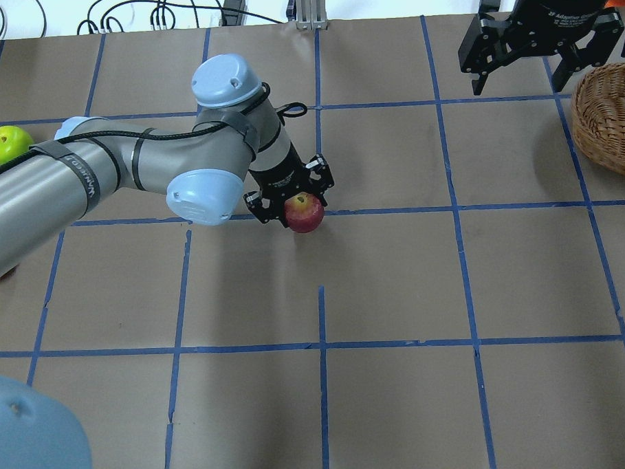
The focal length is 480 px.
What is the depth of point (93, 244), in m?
0.882
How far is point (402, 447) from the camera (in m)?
0.715
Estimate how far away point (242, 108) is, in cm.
55.3
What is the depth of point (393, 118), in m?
0.956
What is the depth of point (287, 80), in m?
1.018
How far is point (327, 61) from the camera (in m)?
1.032
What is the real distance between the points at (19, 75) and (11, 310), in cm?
54.4
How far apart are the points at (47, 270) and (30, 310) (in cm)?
7.4
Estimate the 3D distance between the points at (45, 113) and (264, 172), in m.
0.633
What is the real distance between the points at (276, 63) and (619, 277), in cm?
76.8
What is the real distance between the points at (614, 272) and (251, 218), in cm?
62.9
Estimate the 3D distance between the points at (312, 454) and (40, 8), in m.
1.282
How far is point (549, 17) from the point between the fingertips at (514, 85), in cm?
14.3
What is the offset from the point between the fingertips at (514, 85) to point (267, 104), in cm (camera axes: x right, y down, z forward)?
-29.4, 1.7, 2.2
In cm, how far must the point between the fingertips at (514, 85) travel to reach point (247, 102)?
31.5
